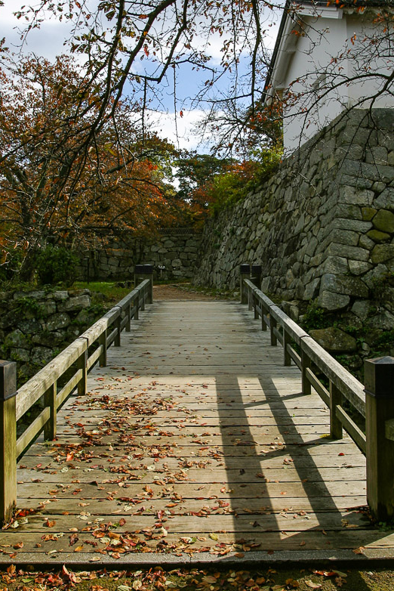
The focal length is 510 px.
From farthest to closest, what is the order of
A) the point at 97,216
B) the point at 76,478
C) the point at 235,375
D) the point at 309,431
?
the point at 97,216 → the point at 235,375 → the point at 309,431 → the point at 76,478

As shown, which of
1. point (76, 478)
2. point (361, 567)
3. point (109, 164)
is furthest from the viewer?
point (109, 164)

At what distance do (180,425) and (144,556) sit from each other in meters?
2.08

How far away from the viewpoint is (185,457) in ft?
14.2

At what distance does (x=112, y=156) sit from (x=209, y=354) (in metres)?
3.34

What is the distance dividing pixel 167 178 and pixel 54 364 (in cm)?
2313

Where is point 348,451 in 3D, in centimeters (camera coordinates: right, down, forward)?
(130, 133, 439)

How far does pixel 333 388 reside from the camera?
4453mm

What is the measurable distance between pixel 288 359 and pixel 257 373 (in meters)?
0.63

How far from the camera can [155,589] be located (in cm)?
273

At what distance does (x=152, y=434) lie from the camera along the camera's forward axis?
4820mm

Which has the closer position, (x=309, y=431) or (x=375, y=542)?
(x=375, y=542)

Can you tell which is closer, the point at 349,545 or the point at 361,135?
the point at 349,545

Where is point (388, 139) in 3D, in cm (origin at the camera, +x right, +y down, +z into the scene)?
(365, -298, 953)

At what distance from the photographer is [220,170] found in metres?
24.1

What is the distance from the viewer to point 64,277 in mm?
11599

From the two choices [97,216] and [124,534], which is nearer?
[124,534]

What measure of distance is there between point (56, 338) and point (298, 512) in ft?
26.6

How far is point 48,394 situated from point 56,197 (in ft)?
5.84

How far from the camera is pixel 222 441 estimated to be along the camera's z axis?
4.65 metres

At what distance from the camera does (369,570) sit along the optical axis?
2.85 metres

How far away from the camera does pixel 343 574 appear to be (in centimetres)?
282

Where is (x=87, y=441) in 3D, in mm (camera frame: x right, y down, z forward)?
(-1000, 1327, 4672)
